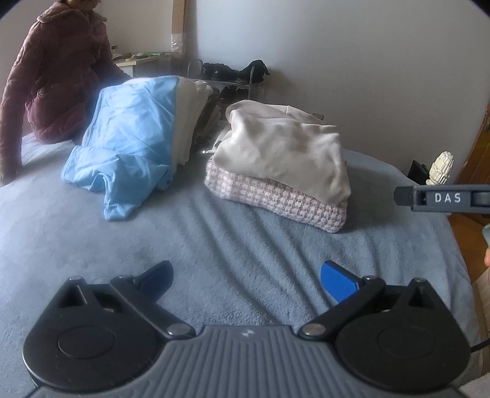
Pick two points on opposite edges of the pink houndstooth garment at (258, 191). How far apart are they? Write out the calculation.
Physical size ≈ 27.3 cm
Edge pixels: (205, 175), (345, 219)
Size in pixels = √((345 - 205)² + (219 - 175)²) = 147 px
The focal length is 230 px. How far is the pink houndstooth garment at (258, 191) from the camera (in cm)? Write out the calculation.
Distance = focal length · physical size / size in pixels = 230 · 27.3 / 147 = 42.7 cm
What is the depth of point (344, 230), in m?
0.420
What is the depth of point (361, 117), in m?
1.322
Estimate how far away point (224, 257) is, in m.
0.351
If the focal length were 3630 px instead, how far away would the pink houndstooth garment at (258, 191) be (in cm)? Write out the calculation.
Distance = focal length · physical size / size in pixels = 3630 · 27.3 / 147 = 674.1 cm
